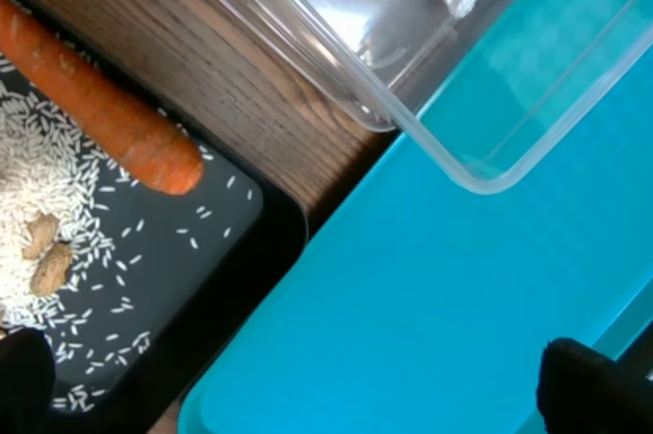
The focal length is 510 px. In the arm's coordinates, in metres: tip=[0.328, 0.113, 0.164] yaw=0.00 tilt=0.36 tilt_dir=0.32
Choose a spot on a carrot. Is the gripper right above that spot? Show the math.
Carrot: at (129, 129)
Where the gripper would land: (185, 148)
Offset right in the picture ≈ -0.022 m
Offset up in the picture ≈ 0.010 m
Picture right, in the arm's axes = (cos(yaw), sin(yaw)) = (cos(0.00), sin(0.00)) = (1.000, 0.000)
Picture up, in the arm's axes = (-sin(yaw), cos(yaw)) = (0.000, 1.000)
Move = offset right × picture right + offset up × picture up = -0.022 × (1.000, 0.000) + 0.010 × (0.000, 1.000) = (-0.022, 0.010) m
Target = tip + move = (0.328, 0.113) + (-0.022, 0.010) = (0.306, 0.123) m
Distance to move = √((-0.022)² + 0.010²) = 0.024 m
Lined up (within 0.02 m)? 0.024 ≥ 0.02, so no
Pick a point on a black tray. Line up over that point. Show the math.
Black tray: at (195, 318)
Where the gripper would land: (185, 148)
Offset right in the picture ≈ 0.002 m
Offset up in the picture ≈ -0.102 m
Picture right, in the arm's axes = (cos(yaw), sin(yaw)) = (cos(0.00), sin(0.00)) = (1.000, 0.000)
Picture up, in the arm's axes = (-sin(yaw), cos(yaw)) = (0.000, 1.000)
Move = offset right × picture right + offset up × picture up = 0.002 × (1.000, 0.000) + (-0.102) × (0.000, 1.000) = (0.002, -0.102) m
Target = tip + move = (0.328, 0.113) + (0.002, -0.102) = (0.330, 0.011) m
Distance to move = √(0.002² + (-0.102)²) = 0.102 m
Already lined up (within 0.02 m)? 0.102 ≥ 0.02, so no
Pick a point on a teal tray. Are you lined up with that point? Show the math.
Teal tray: at (378, 364)
Where the gripper would land: (185, 148)
Offset right in the picture ≈ 0.121 m
Offset up in the picture ≈ -0.169 m
Picture right, in the arm's axes = (cos(yaw), sin(yaw)) = (cos(0.00), sin(0.00)) = (1.000, 0.000)
Picture up, in the arm's axes = (-sin(yaw), cos(yaw)) = (0.000, 1.000)
Move = offset right × picture right + offset up × picture up = 0.121 × (1.000, 0.000) + (-0.169) × (0.000, 1.000) = (0.121, -0.169) m
Target = tip + move = (0.328, 0.113) + (0.121, -0.169) = (0.449, -0.056) m
Distance to move = √(0.121² + (-0.169)²) = 0.208 m
Lined up (within 0.02 m)? 0.208 ≥ 0.02, so no
